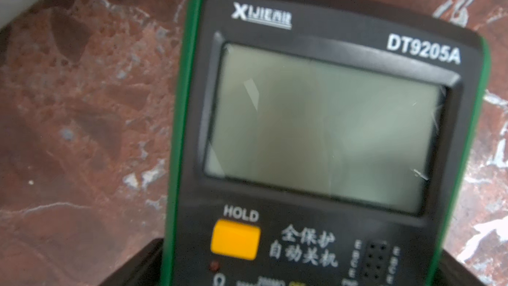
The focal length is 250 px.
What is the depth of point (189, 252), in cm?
6.9
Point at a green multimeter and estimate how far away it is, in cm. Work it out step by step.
Pixel: (330, 88)
Opposite edges: (172, 153), (460, 182)
Span in the image = √((460 - 172)² + (182 - 153)²) = 289 px
Physical span ≈ 8.2 cm
Depth = focal length · physical span / span in the image = 250 · 8.2 / 289 = 7.1 cm
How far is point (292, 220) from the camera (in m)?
0.068
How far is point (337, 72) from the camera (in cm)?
6.8
